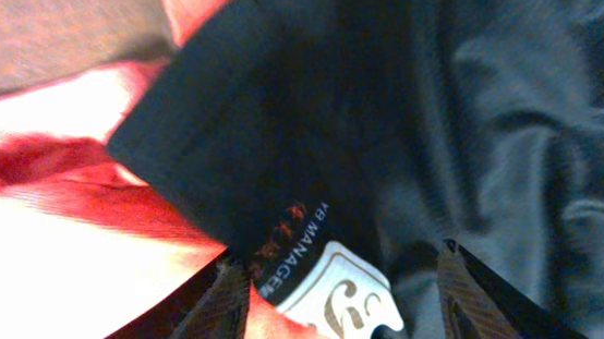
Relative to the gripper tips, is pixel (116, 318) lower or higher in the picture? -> lower
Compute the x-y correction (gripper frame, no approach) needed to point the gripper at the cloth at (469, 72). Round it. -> right: 0.04 m / up: 0.04 m
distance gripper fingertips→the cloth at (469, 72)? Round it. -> 0.07 m
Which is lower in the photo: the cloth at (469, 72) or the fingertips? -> the fingertips
